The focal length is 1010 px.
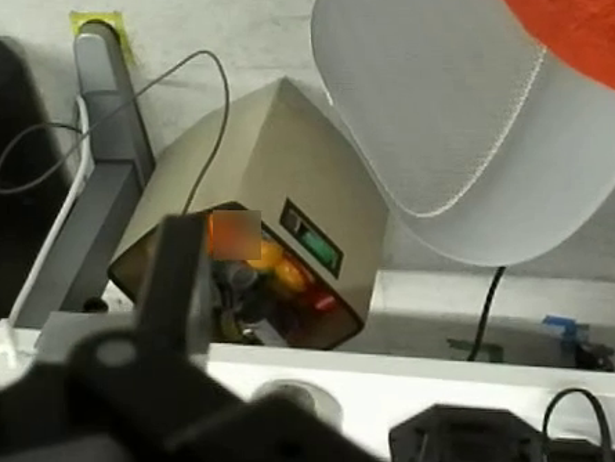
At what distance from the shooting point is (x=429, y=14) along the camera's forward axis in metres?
0.49

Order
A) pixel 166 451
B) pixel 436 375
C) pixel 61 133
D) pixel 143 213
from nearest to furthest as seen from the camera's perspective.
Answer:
1. pixel 166 451
2. pixel 436 375
3. pixel 143 213
4. pixel 61 133

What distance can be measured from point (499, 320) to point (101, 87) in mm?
759

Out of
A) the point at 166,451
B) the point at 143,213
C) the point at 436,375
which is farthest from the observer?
the point at 143,213

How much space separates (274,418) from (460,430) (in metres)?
0.80

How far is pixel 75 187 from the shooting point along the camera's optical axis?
1579mm

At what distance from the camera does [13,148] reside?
1534 millimetres

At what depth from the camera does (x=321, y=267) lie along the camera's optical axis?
138.8 centimetres

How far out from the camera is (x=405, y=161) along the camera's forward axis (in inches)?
19.15

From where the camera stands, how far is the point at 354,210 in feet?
4.91

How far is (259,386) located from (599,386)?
302mm

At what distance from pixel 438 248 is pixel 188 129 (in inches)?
46.38

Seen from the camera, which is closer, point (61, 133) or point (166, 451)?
point (166, 451)

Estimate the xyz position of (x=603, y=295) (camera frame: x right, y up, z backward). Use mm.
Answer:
(474, -101, -1639)

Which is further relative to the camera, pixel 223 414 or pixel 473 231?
pixel 473 231

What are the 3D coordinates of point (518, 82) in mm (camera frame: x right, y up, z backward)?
(83, 59, -397)

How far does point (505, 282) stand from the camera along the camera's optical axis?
166.4 centimetres

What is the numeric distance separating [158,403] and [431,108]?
14.74 inches

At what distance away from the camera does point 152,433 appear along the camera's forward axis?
0.10m

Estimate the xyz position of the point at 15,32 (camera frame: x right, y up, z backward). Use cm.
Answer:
(-45.0, 30.7, -154.5)

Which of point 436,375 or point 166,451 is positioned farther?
point 436,375

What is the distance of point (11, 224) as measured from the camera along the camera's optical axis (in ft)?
4.99

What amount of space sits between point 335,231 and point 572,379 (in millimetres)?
622
